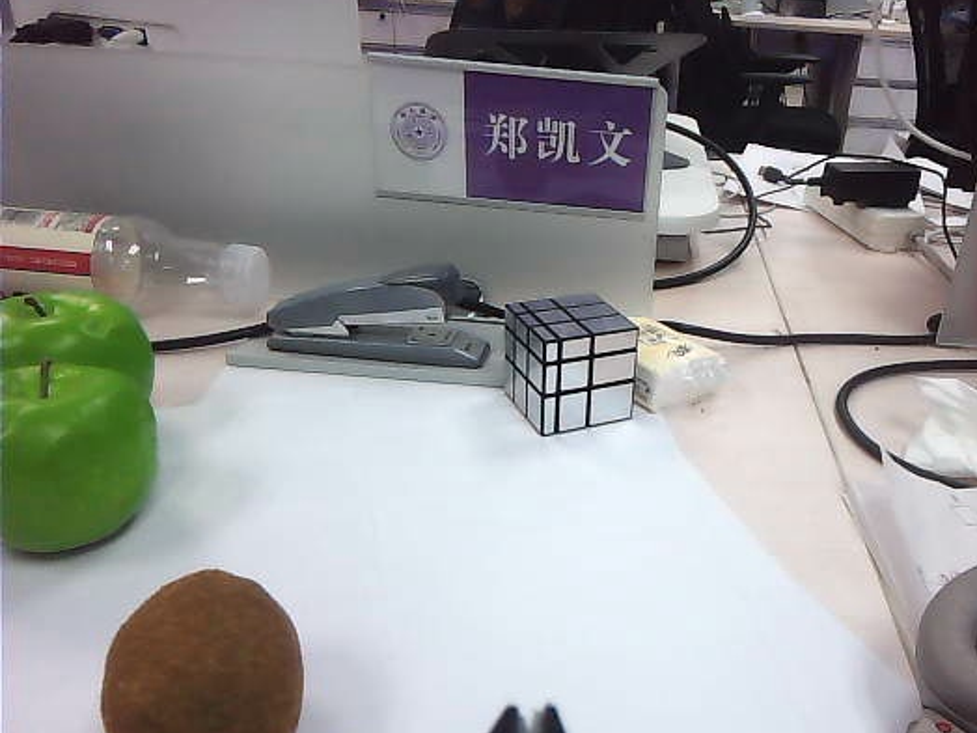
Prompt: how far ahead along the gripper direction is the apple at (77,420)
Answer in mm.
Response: To be level with the apple at (77,420), the gripper must still advance 215 millimeters.

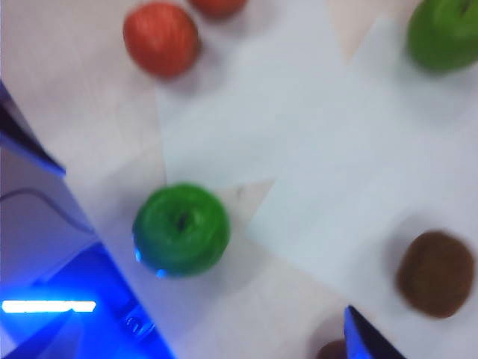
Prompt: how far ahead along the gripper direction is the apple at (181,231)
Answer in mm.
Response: To be level with the apple at (181,231), the gripper must still advance 138 millimeters.

